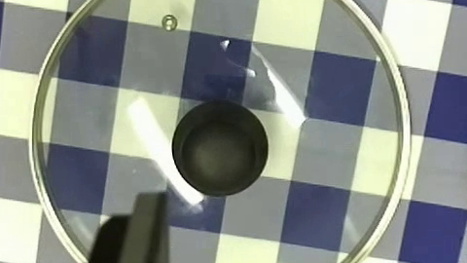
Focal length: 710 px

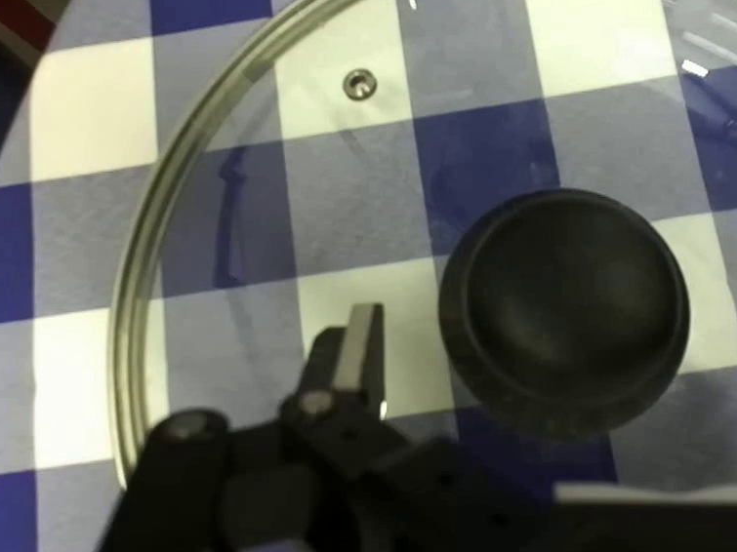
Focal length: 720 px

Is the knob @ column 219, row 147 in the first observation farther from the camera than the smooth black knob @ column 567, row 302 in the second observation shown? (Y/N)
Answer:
Y
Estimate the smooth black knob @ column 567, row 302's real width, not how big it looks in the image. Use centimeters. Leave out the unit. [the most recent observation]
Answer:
5.4
